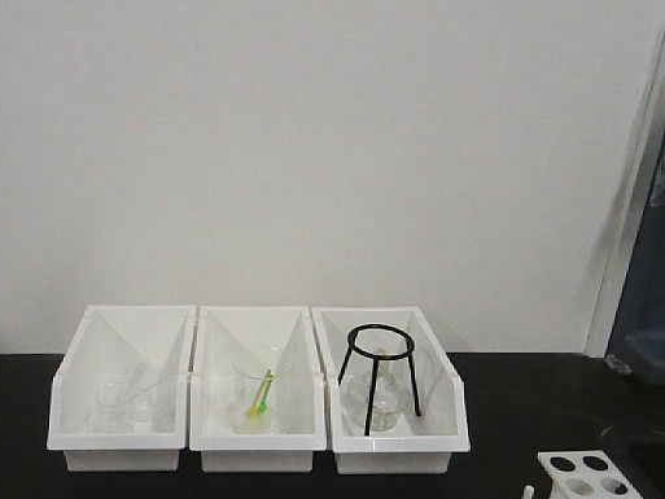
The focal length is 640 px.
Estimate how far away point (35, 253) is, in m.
0.934
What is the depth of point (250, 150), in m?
0.876
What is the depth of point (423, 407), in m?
0.839
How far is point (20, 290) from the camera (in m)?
0.960
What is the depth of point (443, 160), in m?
0.882
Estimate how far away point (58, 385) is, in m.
0.743
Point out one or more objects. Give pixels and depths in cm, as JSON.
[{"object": "glass beaker with droppers", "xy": [258, 376], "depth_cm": 92.2}, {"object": "round glass flask", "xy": [386, 414], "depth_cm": 83.7}, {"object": "black metal tripod stand", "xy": [351, 340], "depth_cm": 89.7}, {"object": "grey blue drying pegboard", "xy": [638, 336], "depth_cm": 95.6}, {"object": "clear glassware in left bin", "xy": [121, 405], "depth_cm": 85.7}]
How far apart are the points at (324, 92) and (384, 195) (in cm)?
16.5
